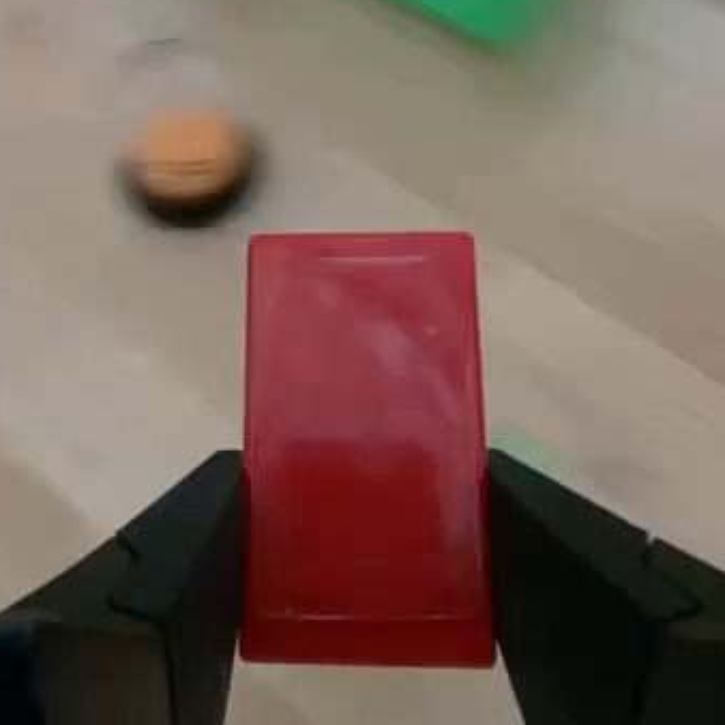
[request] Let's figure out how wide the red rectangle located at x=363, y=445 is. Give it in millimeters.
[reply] 33 mm
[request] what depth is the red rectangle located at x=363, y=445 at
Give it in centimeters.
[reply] 9.5 cm
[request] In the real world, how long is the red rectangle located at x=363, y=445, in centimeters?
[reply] 6.0 cm
